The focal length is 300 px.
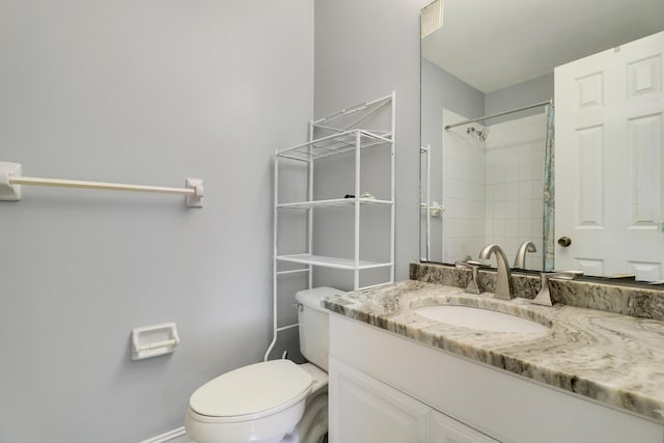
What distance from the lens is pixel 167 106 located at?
4.49ft

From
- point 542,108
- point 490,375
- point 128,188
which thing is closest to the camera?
point 490,375

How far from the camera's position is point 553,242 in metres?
0.96

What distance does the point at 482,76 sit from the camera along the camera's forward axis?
3.73ft

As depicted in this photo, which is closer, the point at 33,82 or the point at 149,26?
the point at 33,82

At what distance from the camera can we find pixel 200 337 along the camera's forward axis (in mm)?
1442

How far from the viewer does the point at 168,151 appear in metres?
1.37

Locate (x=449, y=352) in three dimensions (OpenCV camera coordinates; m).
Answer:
(0.26, 0.29, 0.67)

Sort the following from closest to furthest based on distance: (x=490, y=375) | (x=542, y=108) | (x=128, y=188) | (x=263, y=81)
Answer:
(x=490, y=375)
(x=542, y=108)
(x=128, y=188)
(x=263, y=81)

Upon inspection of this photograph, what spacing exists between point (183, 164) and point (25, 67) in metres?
0.60

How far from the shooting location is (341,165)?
1.66 m

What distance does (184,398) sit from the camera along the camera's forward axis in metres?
1.40

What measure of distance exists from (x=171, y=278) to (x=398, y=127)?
1.27 metres

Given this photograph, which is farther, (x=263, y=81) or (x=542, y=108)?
(x=263, y=81)

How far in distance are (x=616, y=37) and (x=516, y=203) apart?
532 mm

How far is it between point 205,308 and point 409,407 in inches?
42.7

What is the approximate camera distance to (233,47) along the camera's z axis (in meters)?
1.56

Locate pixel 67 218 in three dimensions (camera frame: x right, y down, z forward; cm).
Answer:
(-104, -1, 117)

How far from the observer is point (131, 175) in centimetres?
129

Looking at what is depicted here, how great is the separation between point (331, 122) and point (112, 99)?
1.05 metres

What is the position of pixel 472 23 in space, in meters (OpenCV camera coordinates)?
(0.56, -0.79, 1.18)

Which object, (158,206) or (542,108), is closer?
(542,108)

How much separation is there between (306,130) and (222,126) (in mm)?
513
